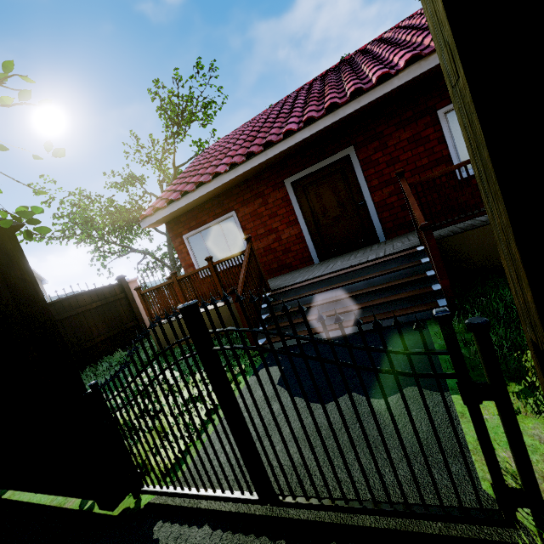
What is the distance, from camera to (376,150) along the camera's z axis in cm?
590

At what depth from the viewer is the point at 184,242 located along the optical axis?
841 cm

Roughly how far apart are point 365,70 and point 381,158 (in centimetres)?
216

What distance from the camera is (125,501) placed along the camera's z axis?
2453mm

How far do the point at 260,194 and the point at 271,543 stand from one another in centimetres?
661

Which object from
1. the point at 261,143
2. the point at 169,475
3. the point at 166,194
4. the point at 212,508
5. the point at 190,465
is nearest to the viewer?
the point at 212,508

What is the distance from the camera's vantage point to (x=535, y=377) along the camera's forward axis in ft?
6.60

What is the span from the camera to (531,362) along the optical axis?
205cm

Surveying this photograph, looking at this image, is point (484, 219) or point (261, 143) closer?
point (484, 219)

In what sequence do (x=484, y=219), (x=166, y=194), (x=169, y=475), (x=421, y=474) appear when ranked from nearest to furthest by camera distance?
(x=421, y=474) < (x=169, y=475) < (x=484, y=219) < (x=166, y=194)

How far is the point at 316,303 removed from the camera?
175 inches

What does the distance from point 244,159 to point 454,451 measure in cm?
626

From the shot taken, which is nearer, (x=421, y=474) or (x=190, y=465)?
(x=421, y=474)

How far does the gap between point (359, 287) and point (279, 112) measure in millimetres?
6594

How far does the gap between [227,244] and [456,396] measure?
658 centimetres

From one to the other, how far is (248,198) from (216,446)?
232 inches

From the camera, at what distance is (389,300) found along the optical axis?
12.4 ft

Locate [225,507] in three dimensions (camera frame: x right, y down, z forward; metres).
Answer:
(-0.34, 1.72, 1.99)

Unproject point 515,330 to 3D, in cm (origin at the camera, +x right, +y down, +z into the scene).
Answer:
(220, 53, 246)

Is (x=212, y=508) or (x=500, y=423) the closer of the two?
(x=500, y=423)

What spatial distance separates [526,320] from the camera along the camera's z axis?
1.00 m

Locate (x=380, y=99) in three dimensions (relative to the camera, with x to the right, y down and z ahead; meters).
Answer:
(2.12, -3.37, 5.32)

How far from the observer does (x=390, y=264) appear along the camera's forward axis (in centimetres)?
425
